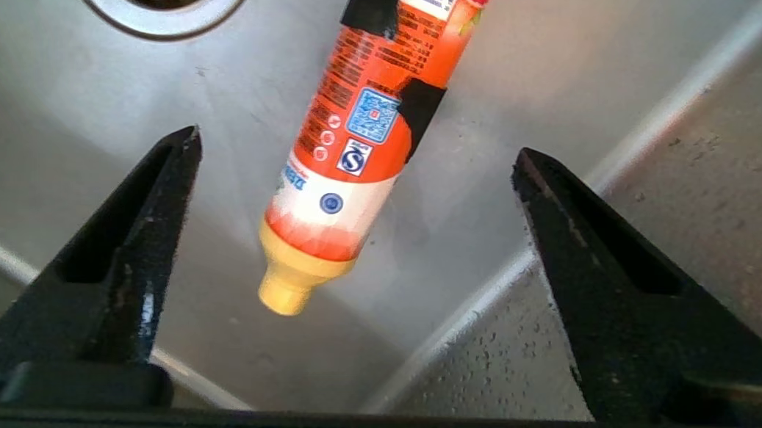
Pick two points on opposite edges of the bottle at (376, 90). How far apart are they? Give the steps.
True size ≈ 5.1 cm
Edges: (327, 66), (432, 118)
Size in pixels = √((432 − 327)² + (118 − 66)²) = 117 px
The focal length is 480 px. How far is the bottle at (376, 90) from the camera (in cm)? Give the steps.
Depth = focal length × true size / size in pixels = 480 × 5.1 / 117 = 20.9 cm
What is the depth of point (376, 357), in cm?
29.7
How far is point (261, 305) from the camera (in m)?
0.298
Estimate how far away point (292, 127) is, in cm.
26.2
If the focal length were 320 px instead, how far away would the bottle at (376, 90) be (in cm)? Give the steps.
Depth = focal length × true size / size in pixels = 320 × 5.1 / 117 = 13.9 cm
